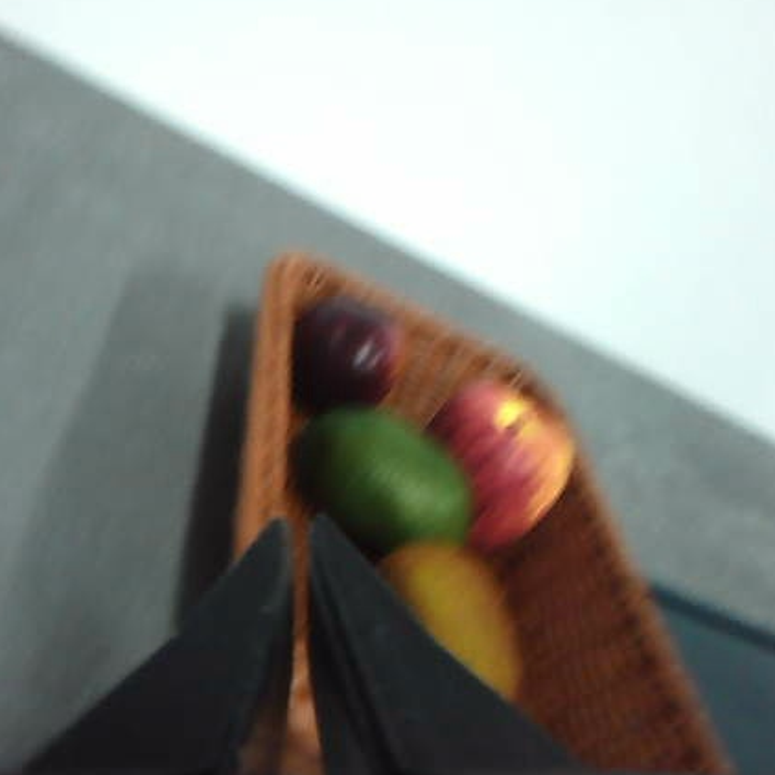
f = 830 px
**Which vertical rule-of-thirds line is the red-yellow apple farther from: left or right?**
left

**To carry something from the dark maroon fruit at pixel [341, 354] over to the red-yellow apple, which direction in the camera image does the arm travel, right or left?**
right

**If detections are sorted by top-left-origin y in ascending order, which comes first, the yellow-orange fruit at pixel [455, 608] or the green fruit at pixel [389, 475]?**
the green fruit

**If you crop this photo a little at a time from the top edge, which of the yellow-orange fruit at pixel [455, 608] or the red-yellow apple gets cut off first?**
the red-yellow apple

